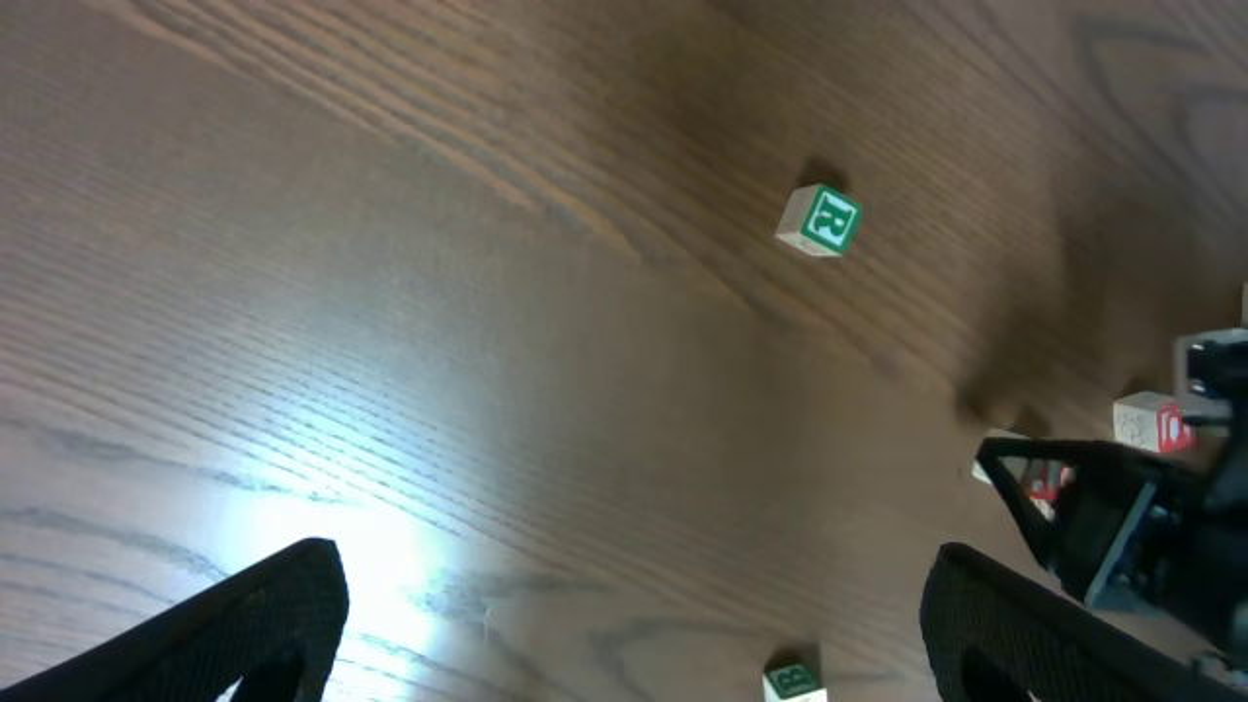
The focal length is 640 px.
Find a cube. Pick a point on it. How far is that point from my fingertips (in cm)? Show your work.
Where the fingertips would meet: pixel (622, 575), depth ≈ 9.5 cm
Cube: pixel (821, 221), depth ≈ 34.0 cm
Ahead = object depth − fingertip depth = 34.0 − 9.5 = 24.5 cm
Right of the fingertips ≈ 10.5 cm
Down from the fingertips ≈ -10.4 cm
Total distance = √(ahead² + right² + down²) = √(24.5² + 10.5² + (-10.4)²) = 28.6 cm
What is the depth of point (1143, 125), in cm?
41.4
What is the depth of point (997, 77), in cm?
38.6
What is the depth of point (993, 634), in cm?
7.8
